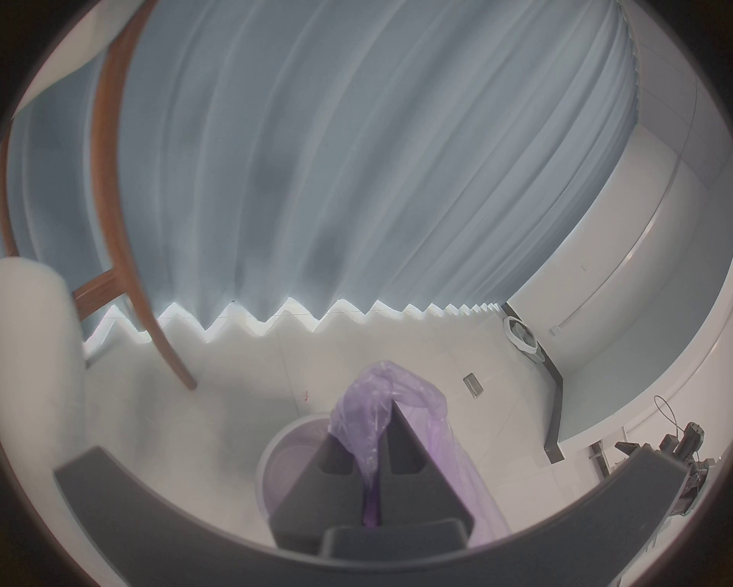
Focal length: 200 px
<question>Which is nearer to us in this shot, the surface at (312, 214) or the surface at (474, 237)?</question>
<answer>surface at (312, 214)</answer>
<question>Which is nearer to us in this shot, the surface at (530, 298) or the surface at (481, 411)?</question>
<answer>surface at (481, 411)</answer>
<question>Which is nearer to us in this shot, the surface at (422, 209) or the surface at (507, 386)?</question>
<answer>surface at (422, 209)</answer>
<question>I need the actual distance from the surface at (309, 212) to the surface at (530, 298), not the on-screen one. [centimetres] Number only.</question>
<answer>216.6</answer>
<question>depth of the surface at (309, 212)
[centimetres] Number only.</question>
<answer>44.1</answer>
<question>The surface at (422, 209) is how far from the surface at (474, 237) in centimetres? Number only.</question>
<answer>34.3</answer>
